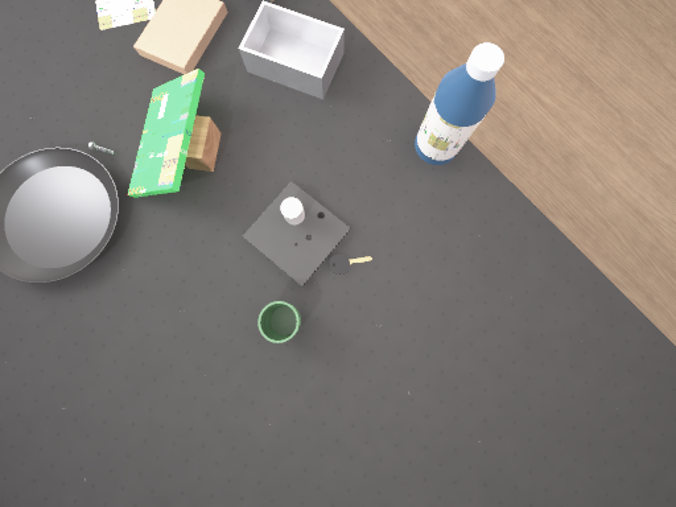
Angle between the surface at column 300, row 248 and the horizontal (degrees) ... 1
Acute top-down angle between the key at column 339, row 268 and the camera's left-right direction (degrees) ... 10
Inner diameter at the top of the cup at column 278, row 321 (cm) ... 4.2
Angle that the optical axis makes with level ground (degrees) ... 80
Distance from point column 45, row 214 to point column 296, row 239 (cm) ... 34.3
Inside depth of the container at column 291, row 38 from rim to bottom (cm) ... 4.0
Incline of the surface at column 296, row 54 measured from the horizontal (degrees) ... 0
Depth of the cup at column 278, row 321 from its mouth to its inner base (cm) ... 4.6
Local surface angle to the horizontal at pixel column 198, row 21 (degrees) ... 0
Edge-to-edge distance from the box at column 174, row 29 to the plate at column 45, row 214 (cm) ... 16.9
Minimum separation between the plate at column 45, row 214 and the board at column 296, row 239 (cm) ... 16.2
